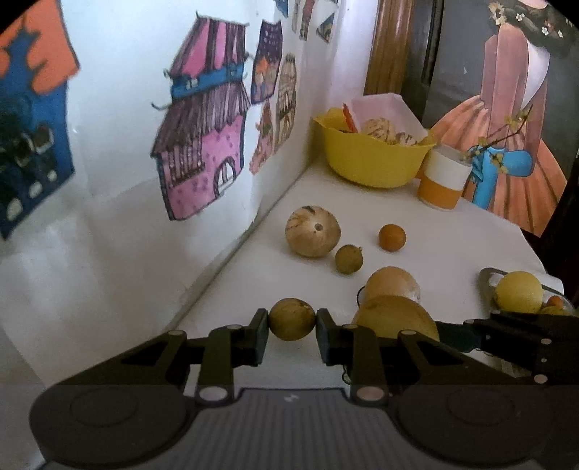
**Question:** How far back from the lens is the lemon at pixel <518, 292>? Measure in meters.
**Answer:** Maybe 0.197m.

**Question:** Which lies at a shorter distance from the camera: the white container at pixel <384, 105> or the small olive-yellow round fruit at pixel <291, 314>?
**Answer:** The nearer one is the small olive-yellow round fruit.

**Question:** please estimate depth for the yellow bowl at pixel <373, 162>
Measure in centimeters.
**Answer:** Estimated at 36.9cm.

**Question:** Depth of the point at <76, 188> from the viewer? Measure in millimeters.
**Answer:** 73mm.

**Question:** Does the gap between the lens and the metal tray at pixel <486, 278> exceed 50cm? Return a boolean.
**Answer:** False

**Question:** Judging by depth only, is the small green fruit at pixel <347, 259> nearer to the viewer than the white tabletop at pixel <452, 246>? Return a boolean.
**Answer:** True

